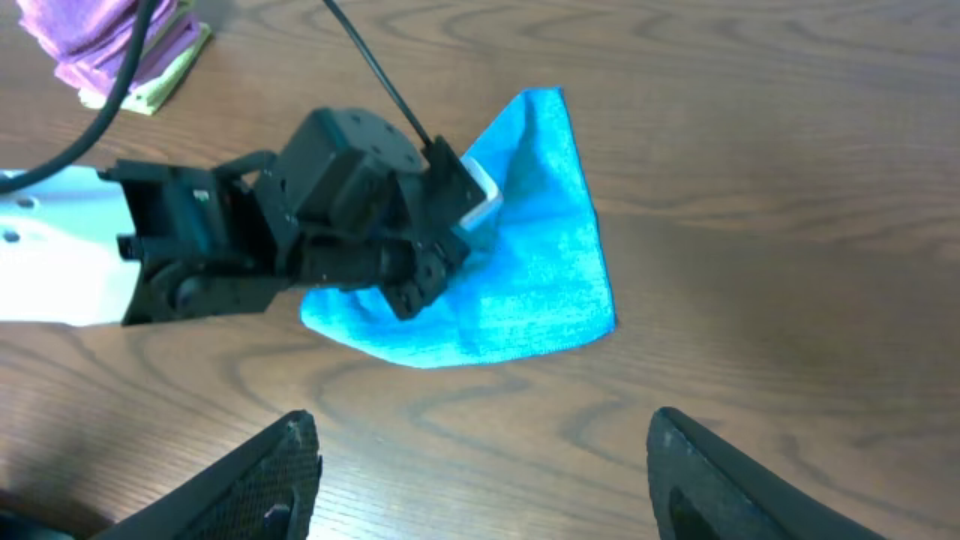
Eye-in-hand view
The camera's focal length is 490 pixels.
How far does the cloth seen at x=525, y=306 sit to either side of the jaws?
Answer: Right 4.4 centimetres
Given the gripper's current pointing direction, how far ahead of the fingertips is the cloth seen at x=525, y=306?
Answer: Around 32.7 centimetres
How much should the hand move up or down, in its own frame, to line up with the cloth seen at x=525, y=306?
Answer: Down 15.0 centimetres
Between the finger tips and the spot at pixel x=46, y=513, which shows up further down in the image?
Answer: The spot at pixel x=46, y=513
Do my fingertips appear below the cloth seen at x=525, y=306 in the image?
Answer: Yes
